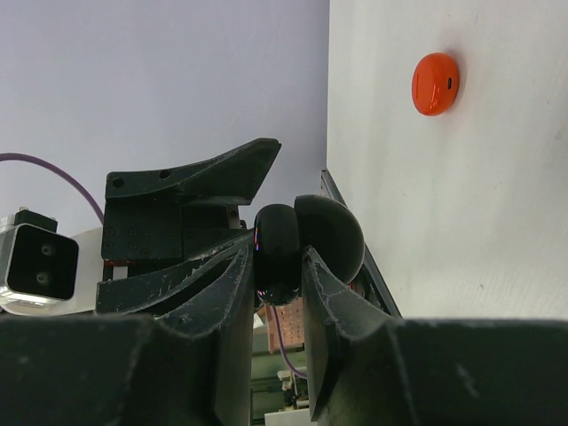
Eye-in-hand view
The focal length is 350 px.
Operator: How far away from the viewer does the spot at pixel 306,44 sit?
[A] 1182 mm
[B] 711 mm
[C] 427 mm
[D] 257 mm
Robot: B
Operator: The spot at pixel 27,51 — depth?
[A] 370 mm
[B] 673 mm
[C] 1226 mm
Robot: B
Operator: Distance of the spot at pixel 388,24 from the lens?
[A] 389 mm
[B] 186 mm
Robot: A
